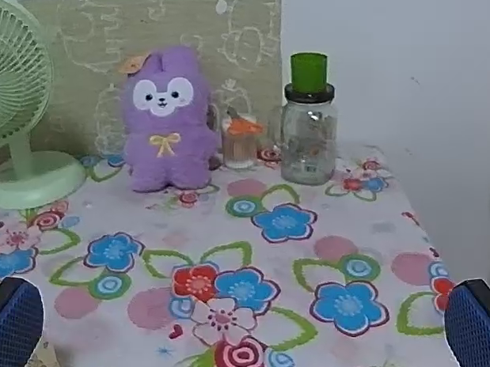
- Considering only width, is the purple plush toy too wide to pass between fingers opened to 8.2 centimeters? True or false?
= True
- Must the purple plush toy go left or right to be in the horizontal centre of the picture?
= right
